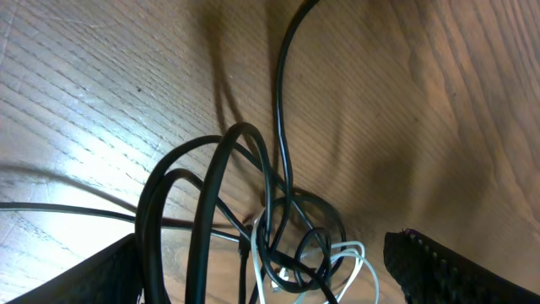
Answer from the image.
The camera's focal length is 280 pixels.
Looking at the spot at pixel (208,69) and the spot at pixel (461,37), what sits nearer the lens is the spot at pixel (208,69).
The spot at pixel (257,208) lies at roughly 21.7 centimetres from the camera.
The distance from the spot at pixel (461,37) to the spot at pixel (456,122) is 7.3 centimetres.
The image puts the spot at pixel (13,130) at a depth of 14.8 centimetres.
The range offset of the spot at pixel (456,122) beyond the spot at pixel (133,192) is 5.5 centimetres.
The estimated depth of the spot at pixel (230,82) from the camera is 16.9 centimetres.
